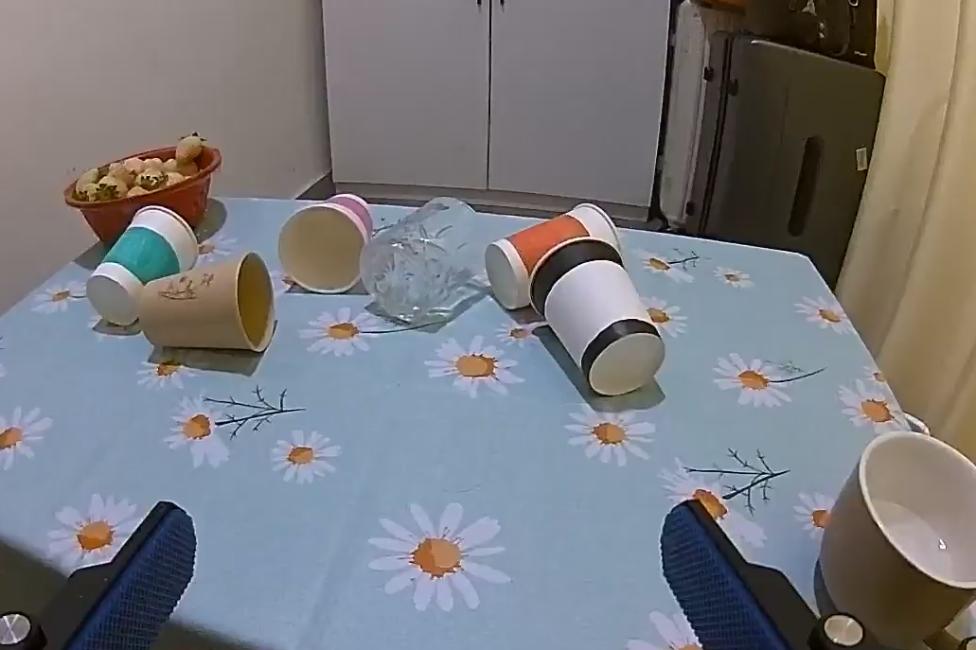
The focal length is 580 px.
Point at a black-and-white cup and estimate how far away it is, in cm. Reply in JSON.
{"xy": [602, 318], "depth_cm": 34.8}
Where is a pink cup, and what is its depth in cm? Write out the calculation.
Pixel: (325, 242)
Endpoints: (309, 291), (337, 195)
Apparent size = √((337 − 309)² + (291 − 195)²) = 100 px
Actual size ≈ 8.3 cm
Distance from the camera = focal length × actual size / apparent size = 580 × 8.3 / 100 = 48.1 cm
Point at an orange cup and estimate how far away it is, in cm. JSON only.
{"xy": [542, 243], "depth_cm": 42.8}
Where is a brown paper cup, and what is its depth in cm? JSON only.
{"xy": [214, 301], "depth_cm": 37.6}
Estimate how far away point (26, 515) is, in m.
0.28
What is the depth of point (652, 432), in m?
0.34
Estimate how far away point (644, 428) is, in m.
0.34
